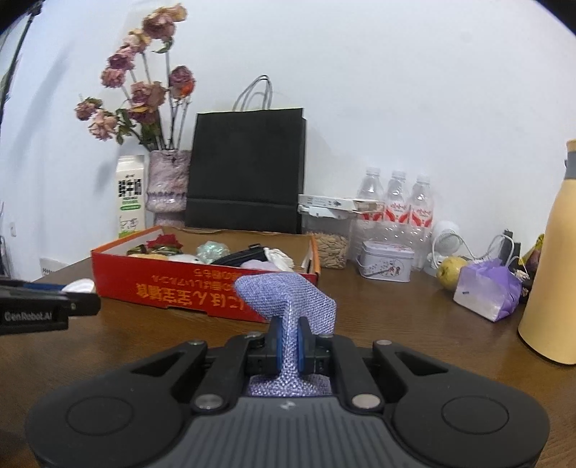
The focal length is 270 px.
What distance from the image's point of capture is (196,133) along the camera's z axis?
0.52 metres

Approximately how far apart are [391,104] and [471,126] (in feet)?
0.73

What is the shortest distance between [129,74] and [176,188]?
503 millimetres

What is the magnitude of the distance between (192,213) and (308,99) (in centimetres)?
38.2

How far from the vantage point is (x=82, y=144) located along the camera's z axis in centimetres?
68.2

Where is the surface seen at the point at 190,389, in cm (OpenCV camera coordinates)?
(-2.9, 3.8, 6.8)

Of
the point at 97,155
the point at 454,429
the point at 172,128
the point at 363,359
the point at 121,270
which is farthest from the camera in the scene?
the point at 97,155

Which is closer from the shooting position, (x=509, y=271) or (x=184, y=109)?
(x=509, y=271)

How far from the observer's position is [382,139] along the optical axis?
1.818 ft

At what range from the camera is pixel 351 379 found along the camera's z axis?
0.07 m

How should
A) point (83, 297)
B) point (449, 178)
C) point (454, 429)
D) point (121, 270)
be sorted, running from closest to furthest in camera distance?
point (454, 429) < point (83, 297) < point (121, 270) < point (449, 178)

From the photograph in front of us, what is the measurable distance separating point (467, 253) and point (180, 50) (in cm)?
95.2

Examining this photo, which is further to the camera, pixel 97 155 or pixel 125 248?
pixel 97 155

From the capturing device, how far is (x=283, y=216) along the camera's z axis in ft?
1.72

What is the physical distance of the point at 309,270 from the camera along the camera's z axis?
0.41 m

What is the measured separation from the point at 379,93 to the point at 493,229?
454mm

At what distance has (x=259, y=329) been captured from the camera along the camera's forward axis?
30.3cm

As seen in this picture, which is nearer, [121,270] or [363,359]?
[363,359]

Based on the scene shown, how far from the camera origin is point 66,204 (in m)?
0.76

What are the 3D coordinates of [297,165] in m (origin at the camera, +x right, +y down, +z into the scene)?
(0.016, -0.180, 0.488)

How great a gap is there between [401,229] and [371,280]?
15.6cm

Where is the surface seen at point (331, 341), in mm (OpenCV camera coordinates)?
(16, 31, 97)

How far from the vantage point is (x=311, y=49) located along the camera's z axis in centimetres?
51.4
